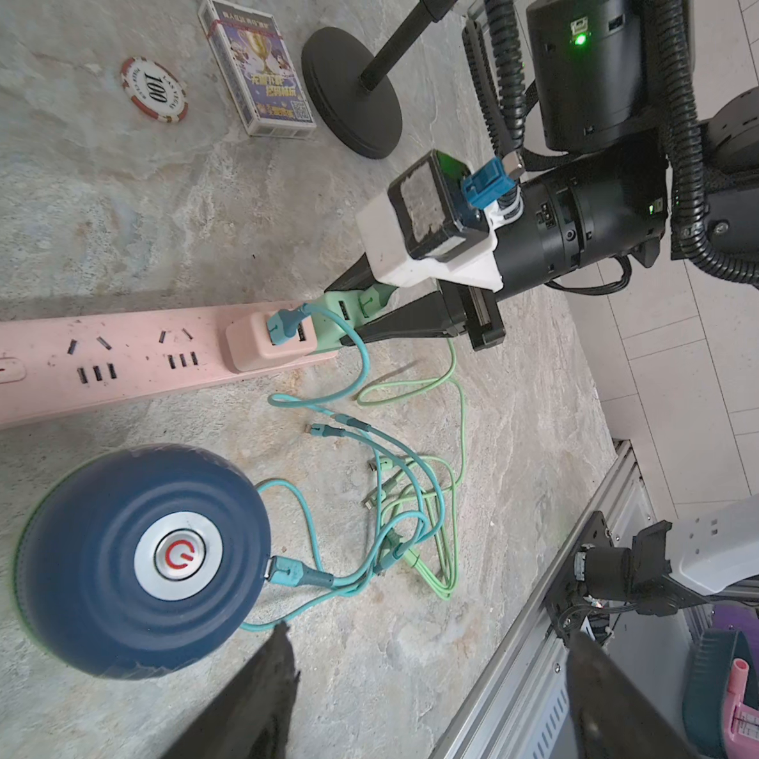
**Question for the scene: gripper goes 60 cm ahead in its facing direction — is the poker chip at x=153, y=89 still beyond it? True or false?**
false

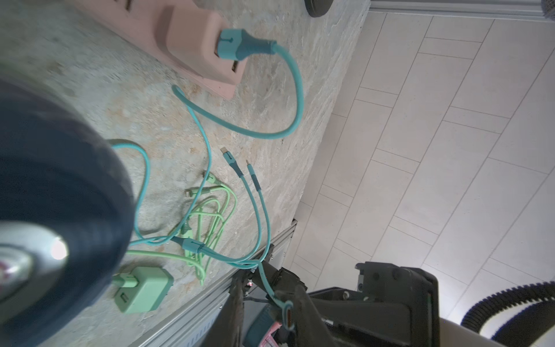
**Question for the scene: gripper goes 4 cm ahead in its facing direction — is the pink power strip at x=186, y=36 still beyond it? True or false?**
true

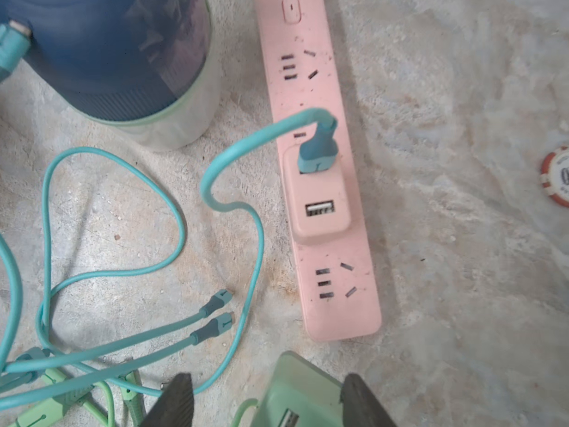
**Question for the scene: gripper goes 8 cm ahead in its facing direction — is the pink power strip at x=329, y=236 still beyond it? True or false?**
false

